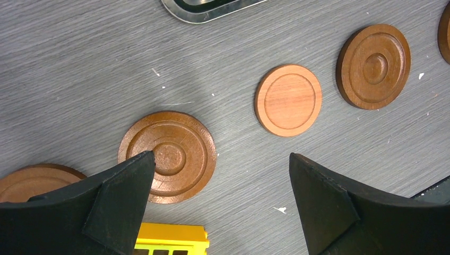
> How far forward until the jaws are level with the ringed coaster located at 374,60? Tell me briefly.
Around 179 millimetres forward.
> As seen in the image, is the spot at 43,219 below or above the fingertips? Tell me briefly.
The spot at 43,219 appears below the fingertips in the image.
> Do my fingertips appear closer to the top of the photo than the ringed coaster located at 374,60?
No.
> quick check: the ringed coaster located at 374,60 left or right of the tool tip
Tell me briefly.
From what I can see, right.
